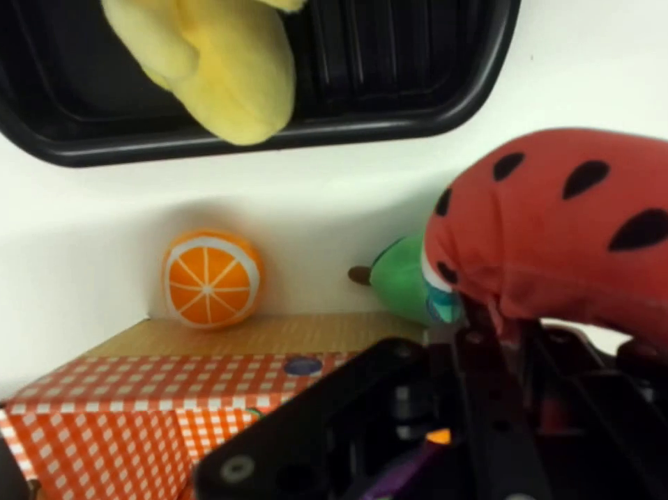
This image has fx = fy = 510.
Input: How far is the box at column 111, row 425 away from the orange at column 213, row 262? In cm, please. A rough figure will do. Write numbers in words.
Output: Twelve centimetres
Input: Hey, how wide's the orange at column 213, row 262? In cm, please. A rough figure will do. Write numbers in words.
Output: Five centimetres
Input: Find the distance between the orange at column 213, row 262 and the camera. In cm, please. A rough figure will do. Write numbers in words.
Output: Twenty-seven centimetres
